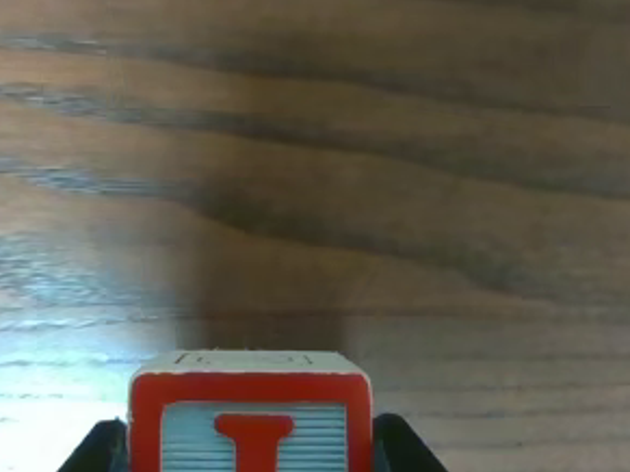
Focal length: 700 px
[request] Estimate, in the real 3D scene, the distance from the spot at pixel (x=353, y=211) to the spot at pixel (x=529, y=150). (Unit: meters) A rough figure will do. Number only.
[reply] 0.03
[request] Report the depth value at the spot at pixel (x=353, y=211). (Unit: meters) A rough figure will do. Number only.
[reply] 0.13
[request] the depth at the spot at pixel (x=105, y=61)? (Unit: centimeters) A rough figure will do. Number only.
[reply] 12
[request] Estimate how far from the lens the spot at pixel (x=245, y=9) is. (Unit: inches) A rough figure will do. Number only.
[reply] 5
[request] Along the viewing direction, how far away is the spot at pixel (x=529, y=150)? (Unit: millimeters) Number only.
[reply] 133
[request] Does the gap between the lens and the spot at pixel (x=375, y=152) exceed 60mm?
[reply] Yes.
